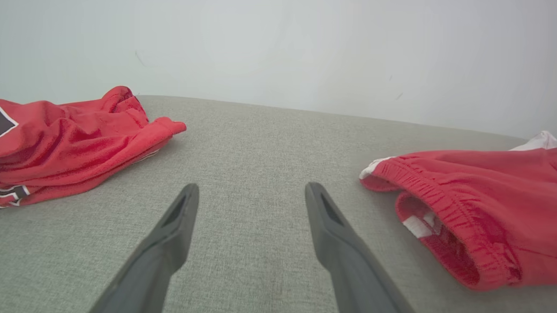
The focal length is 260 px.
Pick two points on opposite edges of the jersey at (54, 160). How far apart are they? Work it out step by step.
Real size: about 8.7 cm
Opposite edges: (46, 101), (60, 197)
Size in the image = sqrt((60 - 46)^2 + (197 - 101)^2) = 97 px
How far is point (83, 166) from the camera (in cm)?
22.8
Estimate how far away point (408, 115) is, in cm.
57.8
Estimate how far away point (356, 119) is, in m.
0.398
